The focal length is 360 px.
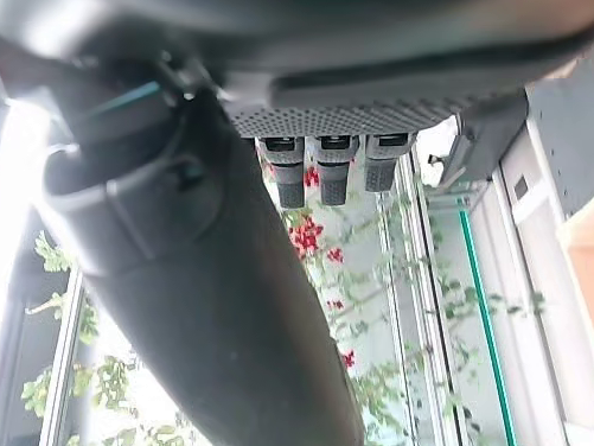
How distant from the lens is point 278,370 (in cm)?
7.0

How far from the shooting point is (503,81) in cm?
5.3

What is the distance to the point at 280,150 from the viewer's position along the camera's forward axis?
5.41 inches

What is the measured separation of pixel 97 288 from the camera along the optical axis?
58mm

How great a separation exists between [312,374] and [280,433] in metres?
0.02

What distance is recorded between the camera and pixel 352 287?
1.12 meters

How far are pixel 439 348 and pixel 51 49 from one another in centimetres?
92.0

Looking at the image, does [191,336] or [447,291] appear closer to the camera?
[191,336]

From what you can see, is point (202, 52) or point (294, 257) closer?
point (202, 52)

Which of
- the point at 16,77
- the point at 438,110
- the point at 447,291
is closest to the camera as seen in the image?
the point at 16,77

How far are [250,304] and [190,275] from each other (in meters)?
0.01

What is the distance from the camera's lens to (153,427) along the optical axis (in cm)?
93.9

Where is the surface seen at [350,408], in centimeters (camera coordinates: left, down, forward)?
(-1.4, 4.8, 9.0)

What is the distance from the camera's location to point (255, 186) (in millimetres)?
65

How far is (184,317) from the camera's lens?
2.37 inches

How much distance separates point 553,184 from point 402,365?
601 millimetres

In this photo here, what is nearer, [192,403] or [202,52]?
[202,52]

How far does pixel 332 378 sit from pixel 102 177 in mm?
65

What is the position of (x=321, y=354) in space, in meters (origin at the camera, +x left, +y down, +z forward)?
(-0.005, 0.030, 0.079)

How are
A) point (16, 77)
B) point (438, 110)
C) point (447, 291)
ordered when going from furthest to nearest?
1. point (447, 291)
2. point (438, 110)
3. point (16, 77)

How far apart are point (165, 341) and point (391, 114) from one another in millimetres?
61

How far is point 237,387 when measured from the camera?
0.223 feet

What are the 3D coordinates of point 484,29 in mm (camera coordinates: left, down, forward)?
(-23, -24, 46)
